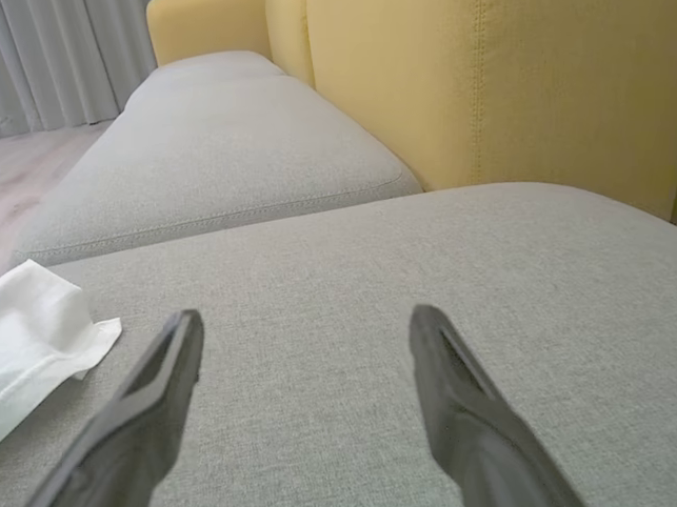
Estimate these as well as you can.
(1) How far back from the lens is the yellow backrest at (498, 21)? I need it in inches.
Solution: 22.6
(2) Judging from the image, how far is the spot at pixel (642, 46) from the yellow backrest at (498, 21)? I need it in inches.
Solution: 6.6
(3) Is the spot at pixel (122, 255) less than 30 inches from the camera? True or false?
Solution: true
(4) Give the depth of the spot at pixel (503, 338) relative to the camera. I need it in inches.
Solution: 11.2
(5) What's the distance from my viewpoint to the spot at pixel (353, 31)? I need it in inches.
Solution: 40.9
